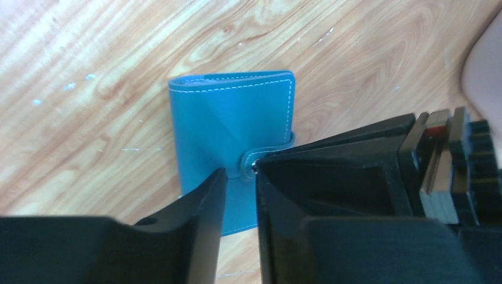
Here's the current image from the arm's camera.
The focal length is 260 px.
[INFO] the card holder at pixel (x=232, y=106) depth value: 5 inches
